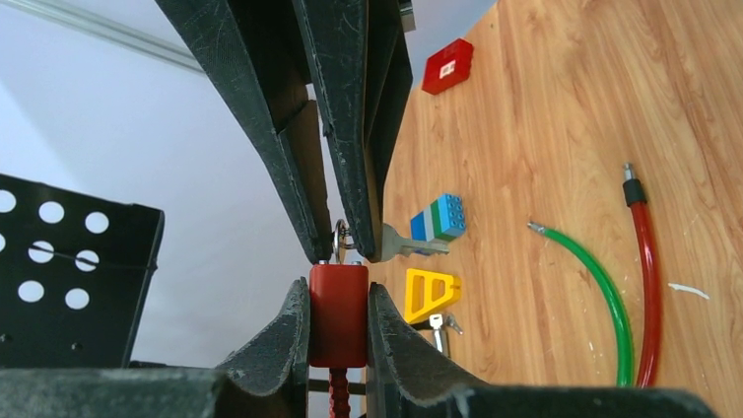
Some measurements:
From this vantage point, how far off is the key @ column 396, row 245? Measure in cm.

14.9 cm.

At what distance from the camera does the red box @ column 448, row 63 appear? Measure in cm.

76.5 cm.

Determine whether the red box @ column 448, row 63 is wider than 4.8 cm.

Yes.

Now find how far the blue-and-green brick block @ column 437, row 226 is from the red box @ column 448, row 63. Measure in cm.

31.2 cm.

